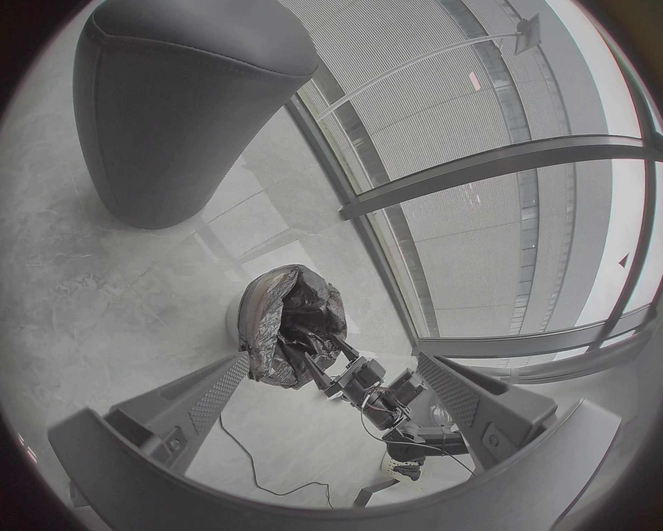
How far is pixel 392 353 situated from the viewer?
4.002ft

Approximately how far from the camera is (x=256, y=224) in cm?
57.0

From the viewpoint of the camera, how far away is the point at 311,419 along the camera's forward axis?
0.60 metres

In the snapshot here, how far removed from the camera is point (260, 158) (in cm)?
60.2

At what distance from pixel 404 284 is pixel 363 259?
1.492ft

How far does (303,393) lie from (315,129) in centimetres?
120.7

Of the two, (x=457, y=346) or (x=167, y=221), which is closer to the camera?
(x=167, y=221)

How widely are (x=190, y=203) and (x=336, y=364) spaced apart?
2.710 ft

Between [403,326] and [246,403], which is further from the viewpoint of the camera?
[403,326]

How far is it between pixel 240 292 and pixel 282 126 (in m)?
0.77

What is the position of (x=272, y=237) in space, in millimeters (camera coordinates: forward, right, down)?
(613, -207, -100)

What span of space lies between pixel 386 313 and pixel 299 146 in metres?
1.16

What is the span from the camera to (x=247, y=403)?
437 mm

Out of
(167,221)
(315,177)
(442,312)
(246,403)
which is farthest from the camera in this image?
(442,312)

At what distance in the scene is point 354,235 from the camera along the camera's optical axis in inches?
40.24

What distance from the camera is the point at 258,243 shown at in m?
0.57

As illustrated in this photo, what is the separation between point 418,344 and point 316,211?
1560mm

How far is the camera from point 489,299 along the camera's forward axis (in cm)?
101.3

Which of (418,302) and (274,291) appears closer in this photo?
(274,291)

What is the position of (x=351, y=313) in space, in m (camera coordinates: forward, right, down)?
(0.902, 0.107, 0.243)

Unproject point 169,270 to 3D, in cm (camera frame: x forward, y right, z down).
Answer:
(35.8, -40.5, 1.1)

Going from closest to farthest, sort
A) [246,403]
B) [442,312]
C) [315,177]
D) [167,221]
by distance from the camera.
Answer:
[167,221] → [246,403] → [315,177] → [442,312]

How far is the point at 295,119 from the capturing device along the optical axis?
74.7 cm
